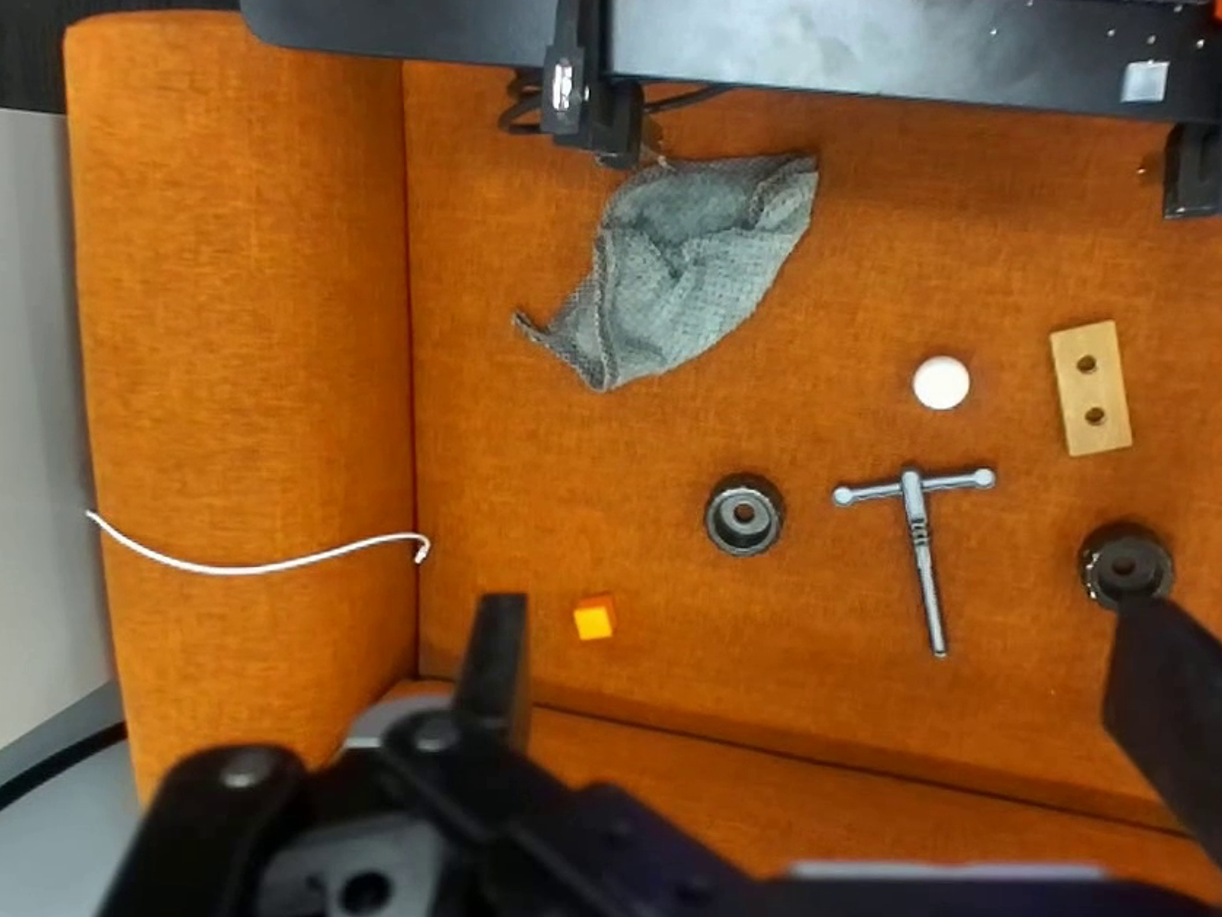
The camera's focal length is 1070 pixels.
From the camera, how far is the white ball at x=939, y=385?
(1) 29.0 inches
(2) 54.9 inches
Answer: (1)
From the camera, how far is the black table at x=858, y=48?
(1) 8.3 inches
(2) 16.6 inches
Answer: (2)
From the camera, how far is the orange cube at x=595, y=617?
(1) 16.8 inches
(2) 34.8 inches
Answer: (2)
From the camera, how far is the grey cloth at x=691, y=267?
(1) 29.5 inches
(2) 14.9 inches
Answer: (1)
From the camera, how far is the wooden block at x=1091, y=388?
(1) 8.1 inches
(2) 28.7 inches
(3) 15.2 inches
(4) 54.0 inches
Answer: (2)
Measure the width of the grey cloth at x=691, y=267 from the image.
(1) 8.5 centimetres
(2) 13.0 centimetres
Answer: (2)
